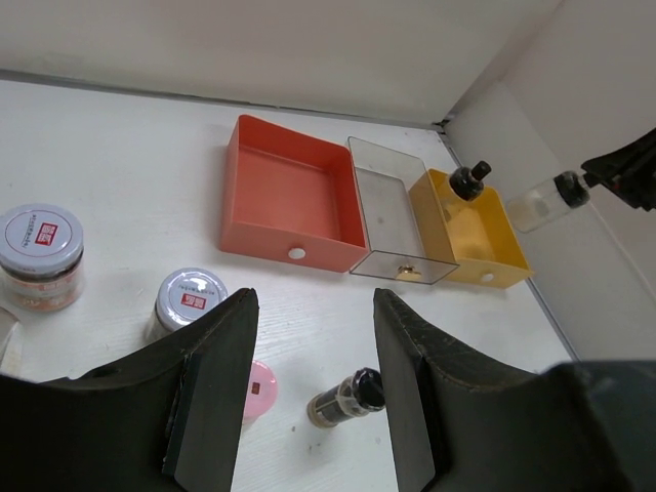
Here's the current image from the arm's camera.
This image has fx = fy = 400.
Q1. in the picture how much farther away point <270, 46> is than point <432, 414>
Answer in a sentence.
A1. Point <270, 46> sits deeper in the scene than point <432, 414>, by 54.2 centimetres.

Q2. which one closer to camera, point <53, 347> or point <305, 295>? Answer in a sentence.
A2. Of point <53, 347> and point <305, 295>, the lower depth value goes to point <53, 347>.

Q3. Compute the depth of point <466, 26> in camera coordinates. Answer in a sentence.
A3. Relative to the camera, point <466, 26> sits at a depth of 72.9 centimetres.

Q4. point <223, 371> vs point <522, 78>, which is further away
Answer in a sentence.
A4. Of point <223, 371> and point <522, 78>, the more distant from the viewpoint is point <522, 78>.

